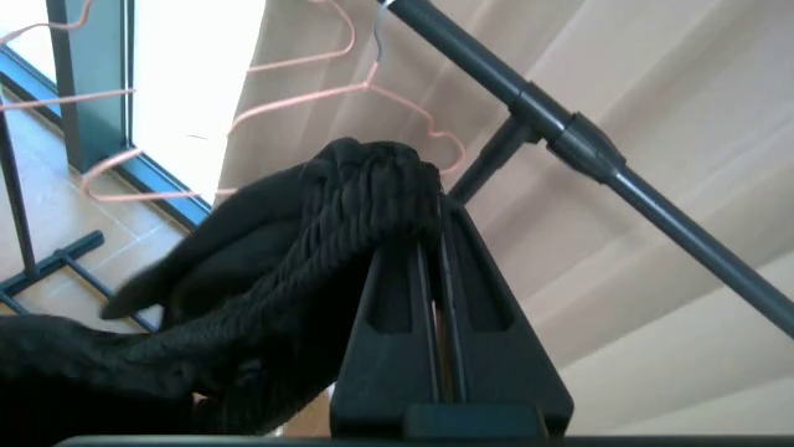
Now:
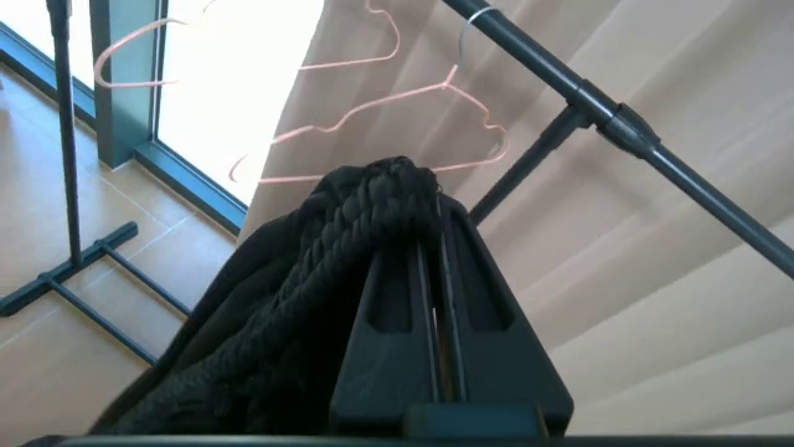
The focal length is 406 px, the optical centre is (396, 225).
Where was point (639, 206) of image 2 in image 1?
[621, 230]
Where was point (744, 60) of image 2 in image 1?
[739, 63]
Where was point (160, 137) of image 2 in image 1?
[134, 142]
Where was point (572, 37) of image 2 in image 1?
[539, 36]
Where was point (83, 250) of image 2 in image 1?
[39, 261]
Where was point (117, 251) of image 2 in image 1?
[78, 262]
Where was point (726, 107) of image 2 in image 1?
[718, 119]
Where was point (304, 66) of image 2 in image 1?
[252, 67]
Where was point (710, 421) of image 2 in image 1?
out of view
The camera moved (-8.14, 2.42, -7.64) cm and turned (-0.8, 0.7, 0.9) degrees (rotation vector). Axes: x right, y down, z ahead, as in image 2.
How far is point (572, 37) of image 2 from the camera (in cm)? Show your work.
Same point in image 1: (539, 36)
Lens distortion: small
Without the rotation = (539, 36) rotated by (0.8, -0.7, -0.9) degrees = (531, 28)
Shift in x = 531 − 572 = -41 px
Pixels from centre = 531 − 396 = 135 px
Depth = (focal length × move right − pixels from centre × move ahead) / shift = (406 × (-8.14) − 135 × (-7.64)) / (-41) = (-3304.84 − (-1031.4)) / (-41) = -2273.44 / (-41) = 55.4 cm
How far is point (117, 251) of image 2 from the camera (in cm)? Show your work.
Same point in image 1: (78, 262)
Lens distortion: small
Without the rotation = (78, 262) rotated by (0.8, -0.7, -0.9) degrees = (71, 262)
Shift in x = 71 − 117 = -46 px
Pixels from centre = 71 − 396 = -325 px
Depth = (focal length × move right − pixels from centre × move ahead) / shift = (406 × (-8.14) − (-325) × (-7.64)) / (-46) = (-3304.84 − 2483) / (-46) = -5787.84 / (-46) = 125.8 cm
